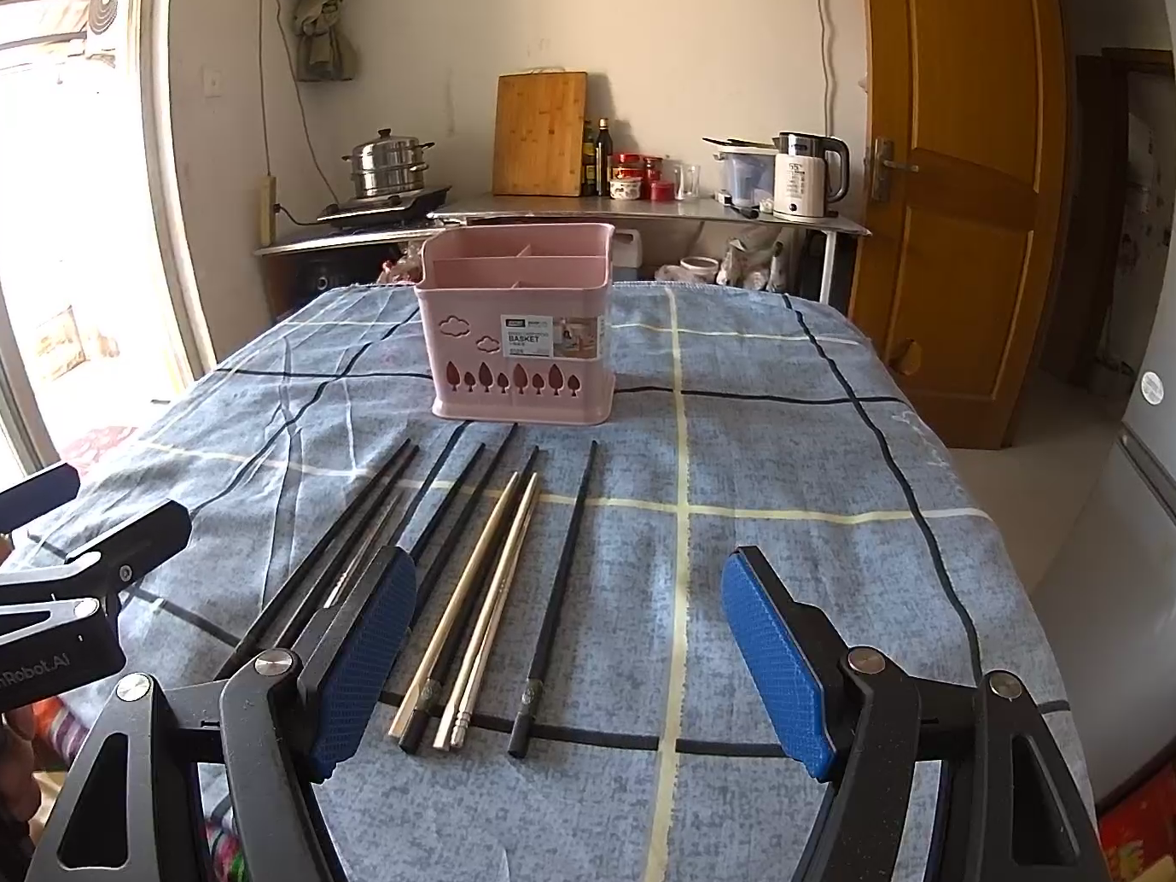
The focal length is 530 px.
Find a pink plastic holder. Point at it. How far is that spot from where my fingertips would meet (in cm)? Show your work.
Where the fingertips would meet: at (569, 566), depth ~ 12.9 cm
Pink plastic holder: at (514, 300), depth ~ 37.1 cm
Ahead = object depth - fingertip depth = 37.1 - 12.9 = 24.2 cm
Right of the fingertips ~ -3.8 cm
Down from the fingertips ~ -12.3 cm
Distance = sqrt(ahead**2 + right**2 + down**2) = sqrt(24.2**2 + (-3.8)**2 + (-12.3)**2) = 27.4 cm
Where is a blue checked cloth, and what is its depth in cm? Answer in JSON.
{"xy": [646, 828], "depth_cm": 15.3}
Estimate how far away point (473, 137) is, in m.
1.65
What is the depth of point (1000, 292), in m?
1.22
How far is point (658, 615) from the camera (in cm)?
24.9
